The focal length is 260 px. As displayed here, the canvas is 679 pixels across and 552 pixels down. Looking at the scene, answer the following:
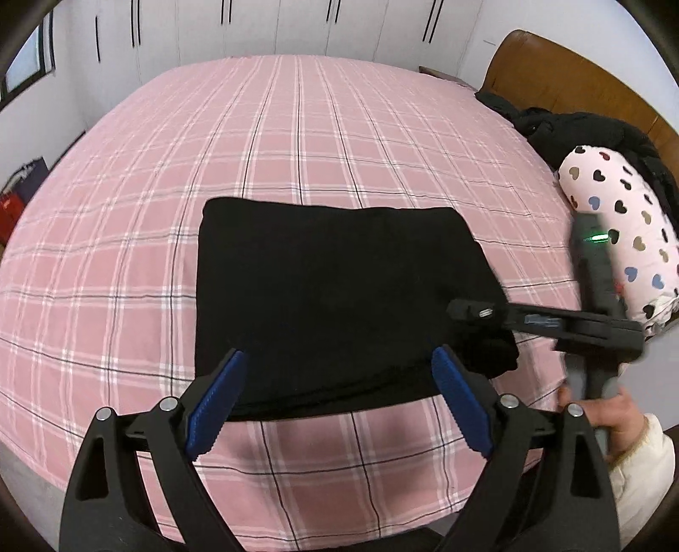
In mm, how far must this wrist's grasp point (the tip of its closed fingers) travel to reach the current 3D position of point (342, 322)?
136

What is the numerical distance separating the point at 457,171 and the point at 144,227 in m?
0.595

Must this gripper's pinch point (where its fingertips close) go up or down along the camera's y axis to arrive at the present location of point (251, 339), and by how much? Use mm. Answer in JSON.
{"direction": "down", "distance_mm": 26}

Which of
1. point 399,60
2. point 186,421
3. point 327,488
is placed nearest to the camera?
point 186,421

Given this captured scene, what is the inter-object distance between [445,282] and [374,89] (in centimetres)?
77.9

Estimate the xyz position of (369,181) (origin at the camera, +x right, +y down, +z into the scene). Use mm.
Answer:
(51, -157, 411)

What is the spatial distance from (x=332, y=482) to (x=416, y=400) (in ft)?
0.390

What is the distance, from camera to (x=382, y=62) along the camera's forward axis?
5.259 feet

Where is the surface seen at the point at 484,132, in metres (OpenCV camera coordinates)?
(0.516, -0.510, 0.717)

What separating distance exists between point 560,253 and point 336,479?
61.1 centimetres

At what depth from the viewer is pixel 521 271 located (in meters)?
0.371

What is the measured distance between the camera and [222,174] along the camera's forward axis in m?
0.369

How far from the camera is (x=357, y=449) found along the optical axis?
0.691ft

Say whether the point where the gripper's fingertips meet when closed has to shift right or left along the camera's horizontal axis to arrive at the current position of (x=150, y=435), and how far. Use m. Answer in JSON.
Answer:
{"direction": "left", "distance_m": 0.059}

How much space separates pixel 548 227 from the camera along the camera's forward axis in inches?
18.76

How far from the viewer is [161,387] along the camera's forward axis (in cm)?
20.2

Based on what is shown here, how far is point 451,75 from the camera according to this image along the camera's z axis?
169.9 cm

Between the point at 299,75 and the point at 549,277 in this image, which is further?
the point at 299,75

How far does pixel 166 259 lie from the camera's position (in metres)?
0.273

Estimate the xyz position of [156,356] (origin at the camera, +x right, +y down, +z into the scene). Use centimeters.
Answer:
(-18.9, 8.2, 21.5)

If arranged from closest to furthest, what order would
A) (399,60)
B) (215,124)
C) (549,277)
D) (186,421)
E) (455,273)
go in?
(186,421), (455,273), (549,277), (215,124), (399,60)

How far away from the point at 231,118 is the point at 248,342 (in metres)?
0.513

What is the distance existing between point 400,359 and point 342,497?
153mm

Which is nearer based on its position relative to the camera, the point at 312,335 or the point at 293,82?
the point at 312,335

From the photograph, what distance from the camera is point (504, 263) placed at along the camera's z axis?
371mm

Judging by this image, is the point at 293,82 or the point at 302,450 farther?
the point at 293,82

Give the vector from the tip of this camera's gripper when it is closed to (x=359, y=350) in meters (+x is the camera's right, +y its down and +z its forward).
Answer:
(0.021, 0.037, 0.122)
